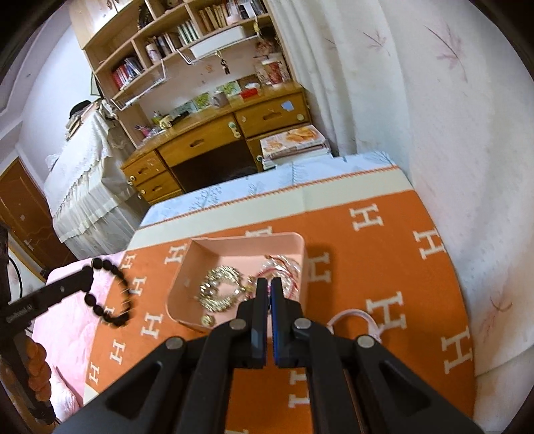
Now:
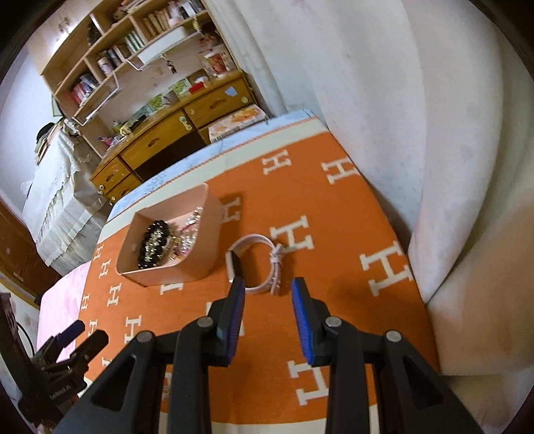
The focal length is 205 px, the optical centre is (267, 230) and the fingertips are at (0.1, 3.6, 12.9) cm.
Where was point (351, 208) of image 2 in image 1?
[439, 290]
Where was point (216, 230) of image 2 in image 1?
[303, 290]
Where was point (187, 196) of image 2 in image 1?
[270, 242]
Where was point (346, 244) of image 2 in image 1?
[433, 326]
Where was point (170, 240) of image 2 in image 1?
[239, 286]
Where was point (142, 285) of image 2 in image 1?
[198, 331]
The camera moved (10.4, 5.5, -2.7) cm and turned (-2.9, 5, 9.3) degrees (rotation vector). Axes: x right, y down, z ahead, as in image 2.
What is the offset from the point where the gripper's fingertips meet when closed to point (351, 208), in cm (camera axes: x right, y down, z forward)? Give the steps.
In image 1: (439, 290)
Lens distortion: too large to triangulate
Estimated depth ~ 22.2 cm
Right of the camera ~ 9.7 cm
Down from the camera ~ -2.5 cm
Offset = (right, down, depth) - fingertips = (9.7, -2.5, 22.2) - (0.1, 3.6, 12.9) = (9.6, -6.1, 9.3) cm
Is that point where the fingertips would close? no
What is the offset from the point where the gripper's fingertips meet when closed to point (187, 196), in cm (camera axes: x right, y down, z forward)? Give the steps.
In image 1: (270, 242)
Lens distortion: too large to triangulate
Estimated depth ~ 29.8 cm
Right of the camera ~ -12.6 cm
Down from the camera ~ -5.3 cm
Offset = (right, down, depth) - fingertips = (-12.6, -5.3, 29.8) - (0.1, 3.6, 12.9) = (-12.7, -8.9, 16.9) cm
Is that point where the fingertips would close? no
